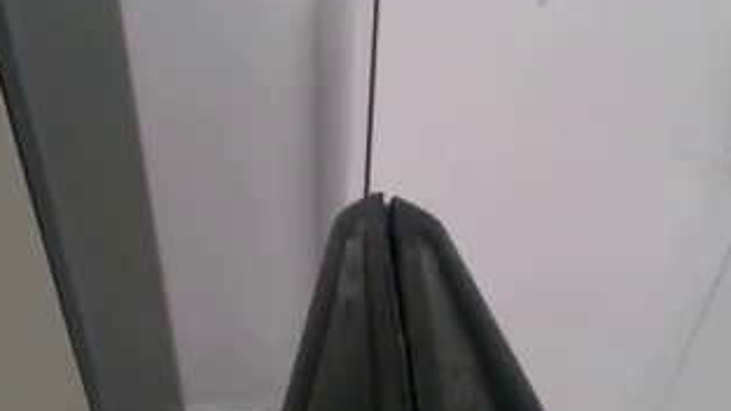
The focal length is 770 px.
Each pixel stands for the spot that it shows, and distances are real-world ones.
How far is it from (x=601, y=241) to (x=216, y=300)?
51.8 cm

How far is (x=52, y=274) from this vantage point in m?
0.533

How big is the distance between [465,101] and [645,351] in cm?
29.8

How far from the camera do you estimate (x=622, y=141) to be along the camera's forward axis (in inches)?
20.64

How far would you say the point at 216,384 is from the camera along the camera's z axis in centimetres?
101.6

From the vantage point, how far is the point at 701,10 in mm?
476

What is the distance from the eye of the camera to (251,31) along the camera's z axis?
0.766 m

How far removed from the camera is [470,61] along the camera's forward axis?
0.480 meters

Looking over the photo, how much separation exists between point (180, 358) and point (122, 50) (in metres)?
0.427

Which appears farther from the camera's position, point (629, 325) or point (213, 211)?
point (213, 211)

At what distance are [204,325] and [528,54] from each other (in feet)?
2.024

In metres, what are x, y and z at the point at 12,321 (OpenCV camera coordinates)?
(-0.262, 0.086, 0.546)

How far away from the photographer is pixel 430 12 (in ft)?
1.510

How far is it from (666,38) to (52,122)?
1.320 ft

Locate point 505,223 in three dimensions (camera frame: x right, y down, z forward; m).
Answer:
(0.099, 0.013, 0.555)

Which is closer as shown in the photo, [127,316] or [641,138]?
[641,138]

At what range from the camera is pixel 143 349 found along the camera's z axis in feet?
2.561

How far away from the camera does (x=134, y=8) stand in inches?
29.20

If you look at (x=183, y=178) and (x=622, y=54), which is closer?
(x=622, y=54)

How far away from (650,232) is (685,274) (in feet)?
0.191

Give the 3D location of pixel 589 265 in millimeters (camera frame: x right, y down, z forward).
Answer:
(169, 46, 585)
